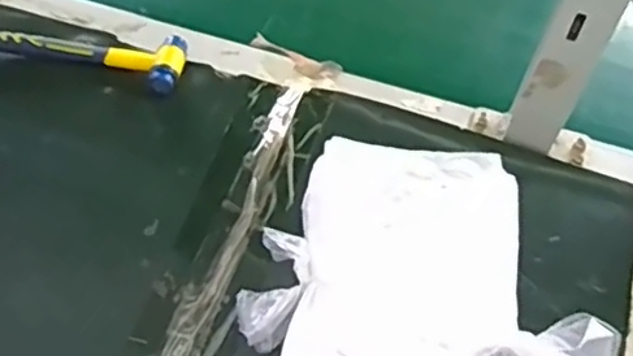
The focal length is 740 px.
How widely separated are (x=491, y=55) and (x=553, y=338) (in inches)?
15.47

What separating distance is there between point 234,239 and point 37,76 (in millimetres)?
252

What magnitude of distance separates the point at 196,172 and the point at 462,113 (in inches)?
9.52

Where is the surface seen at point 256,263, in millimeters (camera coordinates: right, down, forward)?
(-46, 65, 554)

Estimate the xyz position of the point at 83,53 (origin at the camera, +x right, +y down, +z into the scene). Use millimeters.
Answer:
(-214, -113, 671)

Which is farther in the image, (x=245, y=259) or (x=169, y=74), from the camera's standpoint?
(x=169, y=74)

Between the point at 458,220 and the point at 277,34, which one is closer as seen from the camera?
the point at 458,220

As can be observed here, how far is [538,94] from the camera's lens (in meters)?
0.59

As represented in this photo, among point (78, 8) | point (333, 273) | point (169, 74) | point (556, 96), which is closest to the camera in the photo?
point (333, 273)

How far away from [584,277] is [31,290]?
0.42 meters

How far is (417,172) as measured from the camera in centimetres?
55.2

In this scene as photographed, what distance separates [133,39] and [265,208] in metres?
0.23

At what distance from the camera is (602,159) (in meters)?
0.64

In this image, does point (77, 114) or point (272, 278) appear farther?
point (77, 114)

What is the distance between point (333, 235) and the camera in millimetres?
523

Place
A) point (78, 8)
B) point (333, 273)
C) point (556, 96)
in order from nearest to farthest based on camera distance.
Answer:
point (333, 273) < point (556, 96) < point (78, 8)

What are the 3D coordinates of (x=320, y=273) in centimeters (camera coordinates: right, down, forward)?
(0.2, 6.7, 51.2)

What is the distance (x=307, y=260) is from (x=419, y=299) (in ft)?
0.27

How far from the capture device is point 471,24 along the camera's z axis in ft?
2.47

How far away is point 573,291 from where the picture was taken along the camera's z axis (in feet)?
1.85

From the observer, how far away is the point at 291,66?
68.8 cm

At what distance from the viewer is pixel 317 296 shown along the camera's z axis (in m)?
0.50

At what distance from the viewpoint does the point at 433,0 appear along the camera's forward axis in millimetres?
767
